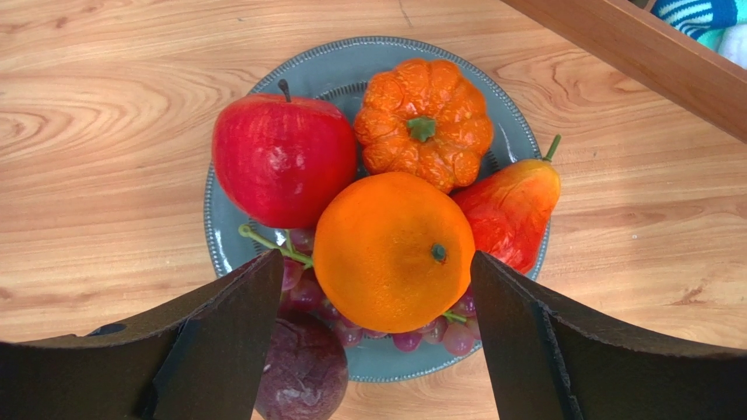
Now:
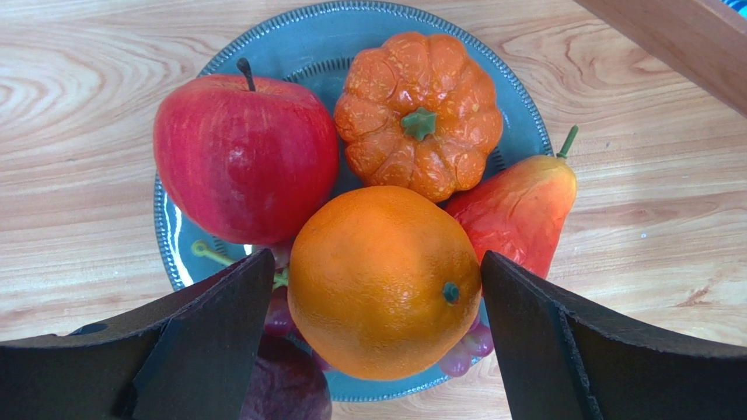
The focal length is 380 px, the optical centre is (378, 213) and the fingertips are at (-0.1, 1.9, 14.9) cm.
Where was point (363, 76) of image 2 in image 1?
[377, 92]
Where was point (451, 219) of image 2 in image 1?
[445, 196]
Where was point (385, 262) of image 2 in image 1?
[387, 225]
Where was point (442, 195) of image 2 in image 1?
[442, 188]
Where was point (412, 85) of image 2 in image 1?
[416, 98]
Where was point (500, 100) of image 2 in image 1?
[492, 113]
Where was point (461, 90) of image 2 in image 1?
[456, 101]
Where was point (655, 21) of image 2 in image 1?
[626, 48]
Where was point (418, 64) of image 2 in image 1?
[420, 81]
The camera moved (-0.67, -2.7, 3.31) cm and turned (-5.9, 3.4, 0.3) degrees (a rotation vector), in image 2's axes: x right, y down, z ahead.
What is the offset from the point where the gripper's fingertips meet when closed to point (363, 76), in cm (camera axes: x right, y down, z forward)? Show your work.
In image 1: (377, 92)
Lens distortion: small
With the camera's turn undone = (377, 92) rotated by (5.9, -3.4, -0.3) degrees = (353, 47)
Parallax in y = 47 − 76 = -29 px
Pixels from centre = 47 − 213 = -166 px
Depth = (focal length × move down − pixels from centre × move ahead) ÷ parallax = (380 × (-2.7) − (-166) × 3.31) ÷ (-29) = (-1026 − (-549.46)) ÷ (-29) = -476.54 ÷ (-29) = 16.4 cm
Right of the camera = (x − centre x) × depth ÷ focal length = (363 − 378) × 16.4 ÷ 380 = -0.6 cm
Down from the camera = (y − centre y) × depth ÷ focal length = (76 − 213) × 16.4 ÷ 380 = -5.9 cm
Offset = (right, down, depth) − fingertips = (-0.6, -5.9, 16.4) − (-0.1, 1.9, 14.9) = (-0.5, -7.8, 1.5) cm
Between the fingers? no
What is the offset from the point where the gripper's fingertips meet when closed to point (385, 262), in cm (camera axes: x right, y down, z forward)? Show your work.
In image 1: (387, 225)
Lens distortion: small
With the camera's turn undone = (387, 225) rotated by (5.9, -3.4, -0.3) degrees = (364, 186)
Parallax in y = 186 − 262 = -76 px
Pixels from centre = 186 − 213 = -27 px
Depth = (focal length × move down − pixels from centre × move ahead) ÷ parallax = (380 × (-2.7) − (-27) × 3.31) ÷ (-76) = (-1026 − (-89.37)) ÷ (-76) = -936.63 ÷ (-76) = 12.3 cm
Right of the camera = (x − centre x) × depth ÷ focal length = (385 − 378) × 12.3 ÷ 380 = 0.2 cm
Down from the camera = (y − centre y) × depth ÷ focal length = (262 − 213) × 12.3 ÷ 380 = 1.6 cm
Offset = (right, down, depth) − fingertips = (0.2, 1.6, 12.3) − (-0.1, 1.9, 14.9) = (0.3, -0.3, -2.6) cm
Between the fingers? no
